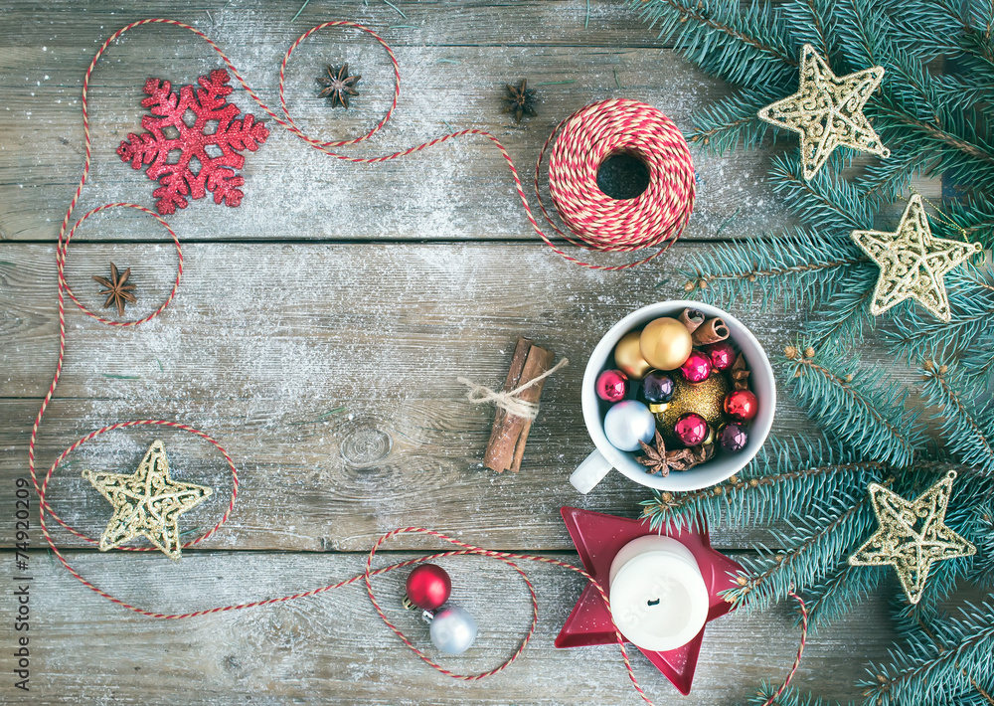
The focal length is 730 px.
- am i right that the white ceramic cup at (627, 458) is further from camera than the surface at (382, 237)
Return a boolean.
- False
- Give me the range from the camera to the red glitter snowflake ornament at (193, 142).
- I'd estimate 44.5 centimeters.
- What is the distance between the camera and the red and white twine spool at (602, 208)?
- Its depth is about 39.4 centimeters.
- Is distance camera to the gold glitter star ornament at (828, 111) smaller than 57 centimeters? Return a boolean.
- True
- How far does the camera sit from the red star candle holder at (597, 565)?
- Maybe 43.5 centimeters.
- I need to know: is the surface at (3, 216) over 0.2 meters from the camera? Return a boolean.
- True
